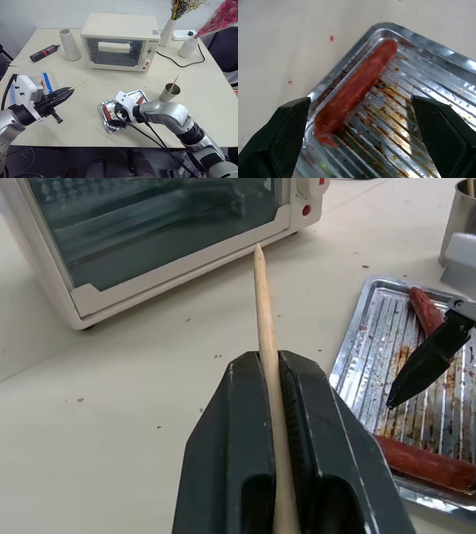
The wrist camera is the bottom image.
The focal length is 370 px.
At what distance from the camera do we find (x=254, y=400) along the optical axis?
72 mm

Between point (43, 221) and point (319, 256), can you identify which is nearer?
point (43, 221)

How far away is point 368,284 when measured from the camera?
1.238 feet

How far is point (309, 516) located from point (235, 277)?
0.373 metres

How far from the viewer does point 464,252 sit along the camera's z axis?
184mm

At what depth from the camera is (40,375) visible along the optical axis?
342 mm

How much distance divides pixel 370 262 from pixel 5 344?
404 mm

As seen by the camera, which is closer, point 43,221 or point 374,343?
point 43,221

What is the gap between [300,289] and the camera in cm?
39.3

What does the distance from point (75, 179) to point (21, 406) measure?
19.4 cm

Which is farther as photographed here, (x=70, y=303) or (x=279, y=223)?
(x=279, y=223)

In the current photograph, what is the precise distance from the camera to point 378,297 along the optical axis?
366mm

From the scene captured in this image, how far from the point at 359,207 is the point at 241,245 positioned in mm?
239

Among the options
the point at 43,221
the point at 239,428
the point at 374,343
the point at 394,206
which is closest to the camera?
the point at 239,428

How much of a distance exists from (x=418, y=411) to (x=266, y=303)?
8.05 inches

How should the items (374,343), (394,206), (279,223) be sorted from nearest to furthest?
1. (374,343)
2. (279,223)
3. (394,206)

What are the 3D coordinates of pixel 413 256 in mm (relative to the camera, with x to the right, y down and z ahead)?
(205, -117, 424)

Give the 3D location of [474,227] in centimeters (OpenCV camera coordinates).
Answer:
(23.4, -12.8, 35.5)

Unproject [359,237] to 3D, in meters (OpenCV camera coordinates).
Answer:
(0.155, -0.151, 0.462)

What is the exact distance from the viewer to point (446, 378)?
0.290 meters

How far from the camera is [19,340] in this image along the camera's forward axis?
1.239ft

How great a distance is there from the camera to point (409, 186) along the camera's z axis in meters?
0.566

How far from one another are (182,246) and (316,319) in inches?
5.75
